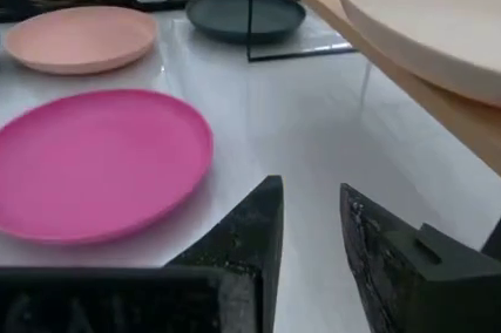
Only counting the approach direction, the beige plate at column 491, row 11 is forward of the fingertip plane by 20 centimetres.
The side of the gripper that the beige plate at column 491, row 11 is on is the right.
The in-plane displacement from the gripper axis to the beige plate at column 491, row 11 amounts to 16 centimetres right and 4 centimetres up.
